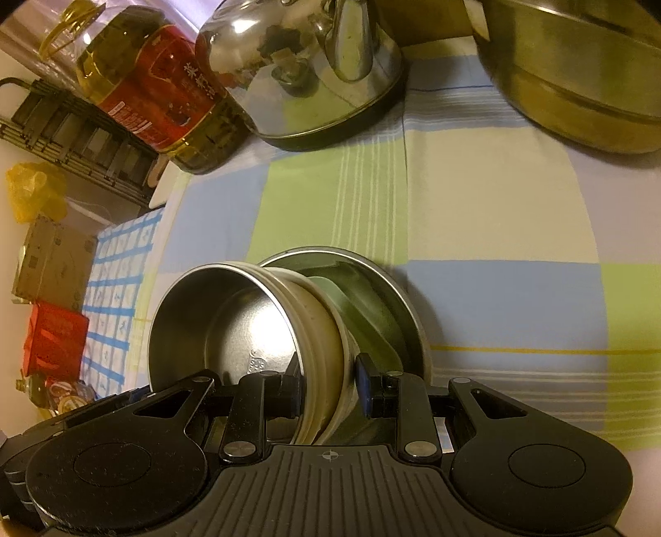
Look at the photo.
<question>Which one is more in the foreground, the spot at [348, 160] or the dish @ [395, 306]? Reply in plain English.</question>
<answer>The dish @ [395, 306], I think.</answer>
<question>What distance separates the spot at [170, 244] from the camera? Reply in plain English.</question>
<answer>About 42.0 centimetres from the camera.</answer>
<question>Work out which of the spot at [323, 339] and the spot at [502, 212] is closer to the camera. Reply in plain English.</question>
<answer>The spot at [323, 339] is closer to the camera.</answer>
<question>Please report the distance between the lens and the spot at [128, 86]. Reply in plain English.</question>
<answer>About 26.0 centimetres from the camera.</answer>
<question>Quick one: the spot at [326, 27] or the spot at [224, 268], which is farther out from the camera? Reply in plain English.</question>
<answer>The spot at [326, 27] is further.</answer>
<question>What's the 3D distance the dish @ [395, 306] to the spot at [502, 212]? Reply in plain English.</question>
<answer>Approximately 12.6 centimetres.</answer>
